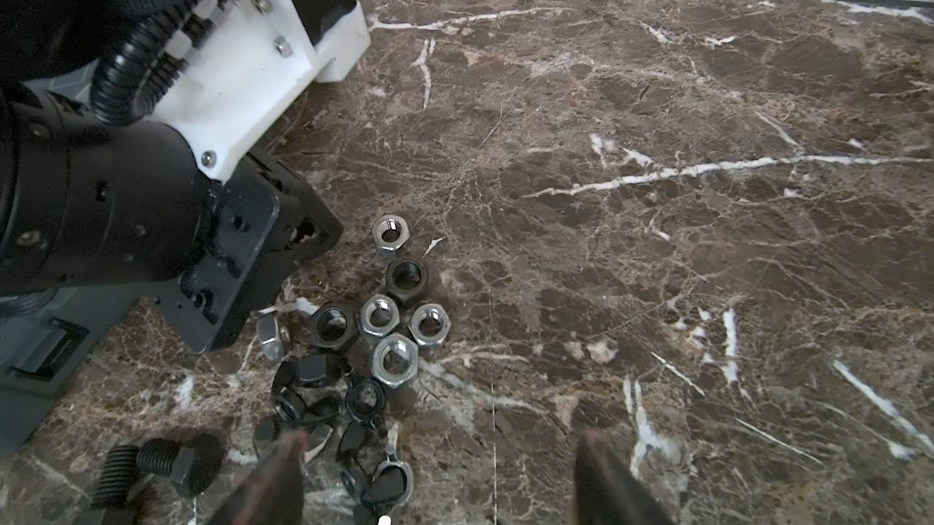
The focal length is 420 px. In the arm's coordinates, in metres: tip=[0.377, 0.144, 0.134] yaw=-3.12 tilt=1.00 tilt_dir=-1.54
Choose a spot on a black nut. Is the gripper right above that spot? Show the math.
Black nut: pixel (408, 275)
Spot straight below the gripper: (443, 476)
Gap right in the image ≈ -0.021 m
Gap up in the image ≈ 0.096 m
Image right, in the arm's axes = (cos(yaw), sin(yaw)) = (cos(-3.12), sin(-3.12)) = (-1.000, -0.022)
Image up, in the arm's axes = (-sin(yaw), cos(yaw)) = (0.022, -1.000)
Move = gap right × image right + gap up × image up = -0.021 × (-1.000, -0.022) + 0.096 × (0.022, -1.000) = (0.023, -0.096) m
Goal = tip + move = (0.377, 0.144) + (0.023, -0.096) = (0.400, 0.048) m
Distance to move = √(0.023² + (-0.096)²) = 0.099 m
Lined up (within 0.02 m)? 0.099 ≥ 0.02, so no
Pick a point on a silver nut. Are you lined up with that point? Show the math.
Silver nut: pixel (428, 321)
Spot straight below the gripper: (443, 476)
Gap right in the image ≈ -0.008 m
Gap up in the image ≈ 0.070 m
Image right, in the arm's axes = (cos(yaw), sin(yaw)) = (cos(-3.12), sin(-3.12)) = (-1.000, -0.022)
Image up, in the arm's axes = (-sin(yaw), cos(yaw)) = (0.022, -1.000)
Move = gap right × image right + gap up × image up = -0.008 × (-1.000, -0.022) + 0.070 × (0.022, -1.000) = (0.010, -0.070) m
Goal = tip + move = (0.377, 0.144) + (0.010, -0.070) = (0.387, 0.074) m
Distance to move = √(0.010² + (-0.070)²) = 0.071 m
Lined up (within 0.02 m)? 0.071 ≥ 0.02, so no
